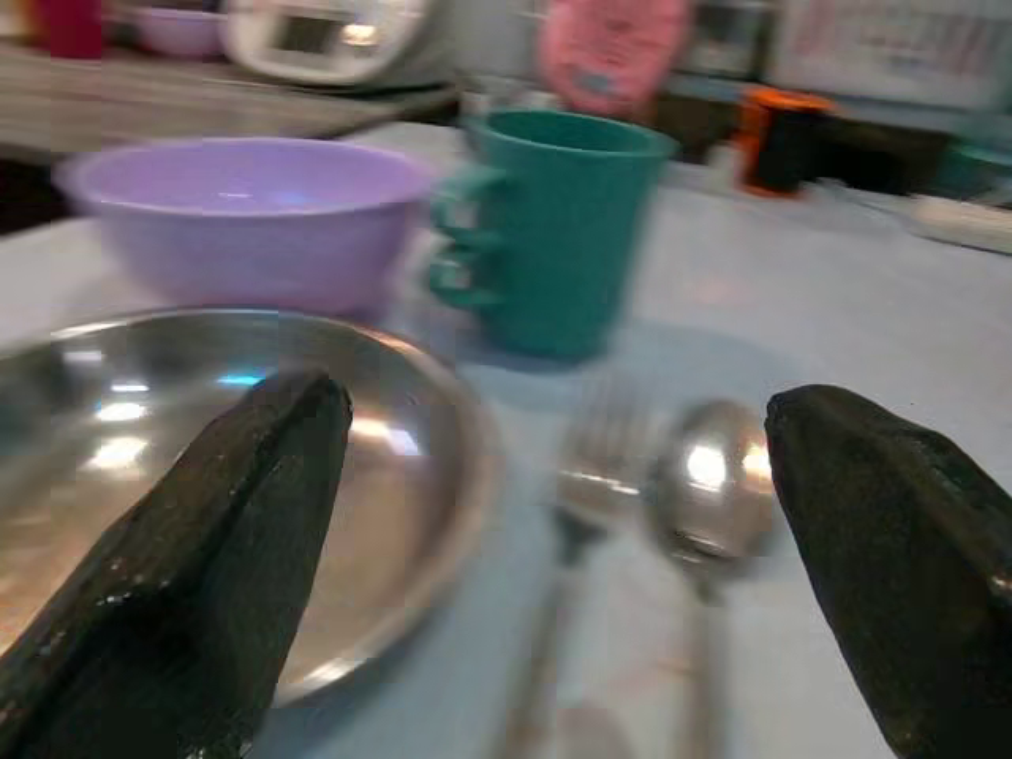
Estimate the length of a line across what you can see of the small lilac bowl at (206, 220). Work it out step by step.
Physical span ≈ 11.4 cm
Edge pixels: (85, 214), (410, 231)
Span in pixels = √((410 − 85)² + (231 − 214)²) = 325 px
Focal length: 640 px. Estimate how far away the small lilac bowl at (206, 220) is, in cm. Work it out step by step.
Depth = focal length × physical span / span in pixels = 640 × 11.4 / 325 = 22.4 cm
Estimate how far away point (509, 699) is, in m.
0.15
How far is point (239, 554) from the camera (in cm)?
6.3
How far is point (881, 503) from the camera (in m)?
0.07
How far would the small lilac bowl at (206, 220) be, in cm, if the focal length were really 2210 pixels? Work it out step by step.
Depth = focal length × physical span / span in pixels = 2210 × 11.4 / 325 = 77.5 cm
